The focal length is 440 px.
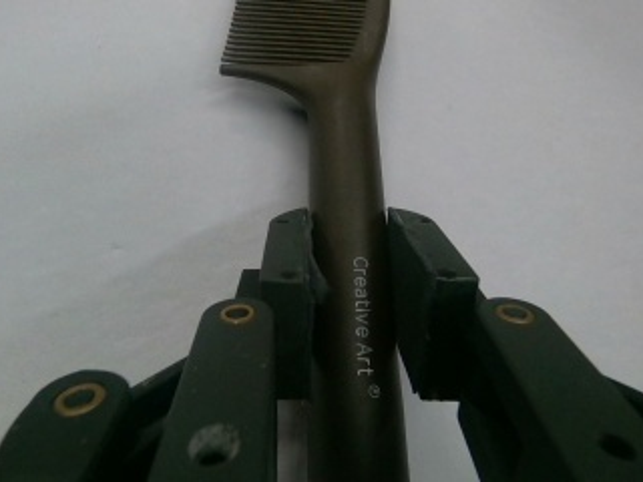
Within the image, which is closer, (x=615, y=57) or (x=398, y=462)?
(x=398, y=462)

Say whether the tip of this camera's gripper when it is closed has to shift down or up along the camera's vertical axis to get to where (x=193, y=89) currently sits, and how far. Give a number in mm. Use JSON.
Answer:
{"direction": "up", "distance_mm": 48}

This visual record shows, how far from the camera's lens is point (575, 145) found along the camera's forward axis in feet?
0.53

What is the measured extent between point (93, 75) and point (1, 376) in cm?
8.6

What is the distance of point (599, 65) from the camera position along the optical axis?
0.18 meters

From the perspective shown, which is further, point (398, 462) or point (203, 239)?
point (203, 239)

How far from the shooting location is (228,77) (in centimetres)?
13.6

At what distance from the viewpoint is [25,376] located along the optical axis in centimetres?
9.2

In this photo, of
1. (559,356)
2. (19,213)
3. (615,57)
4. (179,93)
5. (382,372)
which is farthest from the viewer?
(615,57)

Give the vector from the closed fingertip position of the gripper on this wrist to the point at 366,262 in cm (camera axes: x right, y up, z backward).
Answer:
(0.4, -0.2, 2.1)

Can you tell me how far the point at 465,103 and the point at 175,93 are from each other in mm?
98

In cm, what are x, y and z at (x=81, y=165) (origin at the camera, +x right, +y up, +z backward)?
(-6.4, 2.0, -11.4)

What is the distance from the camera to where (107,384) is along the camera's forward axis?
0.06 m

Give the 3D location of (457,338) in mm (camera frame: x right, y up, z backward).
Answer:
(23, -17, -77)

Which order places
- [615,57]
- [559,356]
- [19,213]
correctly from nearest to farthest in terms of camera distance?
[559,356], [19,213], [615,57]

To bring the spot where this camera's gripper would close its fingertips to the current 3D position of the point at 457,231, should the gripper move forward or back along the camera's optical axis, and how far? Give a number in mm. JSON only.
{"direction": "forward", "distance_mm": 22}

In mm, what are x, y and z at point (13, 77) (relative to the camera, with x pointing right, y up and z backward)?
(-87, 46, -119)

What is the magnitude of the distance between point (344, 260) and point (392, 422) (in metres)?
0.03

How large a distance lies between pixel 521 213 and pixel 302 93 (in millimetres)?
81

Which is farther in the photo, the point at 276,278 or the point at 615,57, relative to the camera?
the point at 615,57

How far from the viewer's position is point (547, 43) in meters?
0.18

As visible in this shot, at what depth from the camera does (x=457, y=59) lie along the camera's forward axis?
0.16 meters

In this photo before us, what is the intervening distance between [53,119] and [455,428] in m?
0.13

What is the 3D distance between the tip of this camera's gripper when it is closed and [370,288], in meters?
0.02

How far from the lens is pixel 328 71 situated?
11.5 cm

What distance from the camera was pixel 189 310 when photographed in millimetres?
106

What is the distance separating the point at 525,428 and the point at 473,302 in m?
0.03
